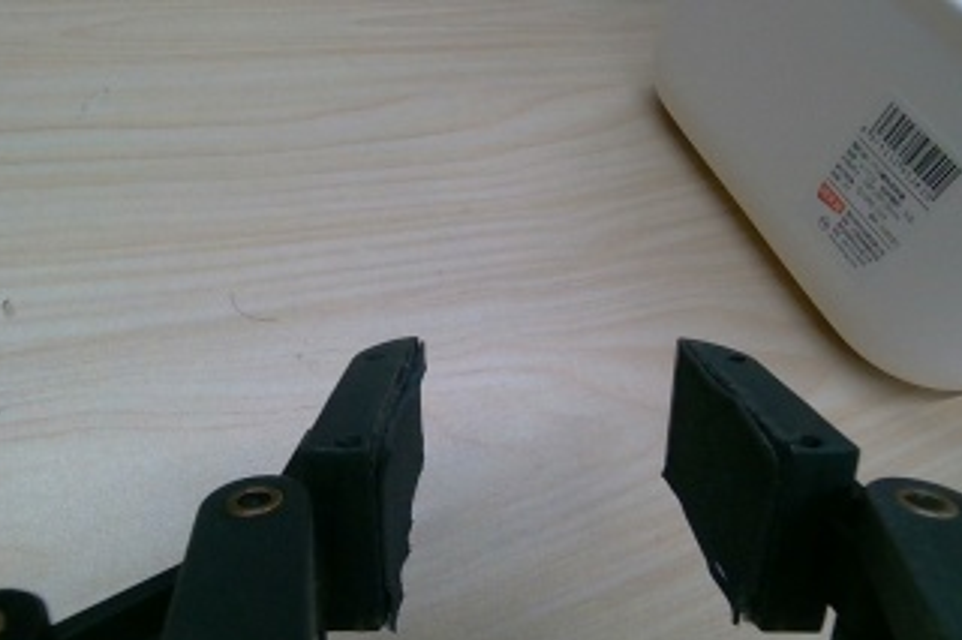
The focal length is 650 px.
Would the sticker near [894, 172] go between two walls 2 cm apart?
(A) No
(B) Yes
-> (A) No
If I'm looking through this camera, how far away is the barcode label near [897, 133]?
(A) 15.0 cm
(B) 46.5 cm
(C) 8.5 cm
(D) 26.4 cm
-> (A) 15.0 cm
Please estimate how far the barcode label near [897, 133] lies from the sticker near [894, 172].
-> 0.9 cm.
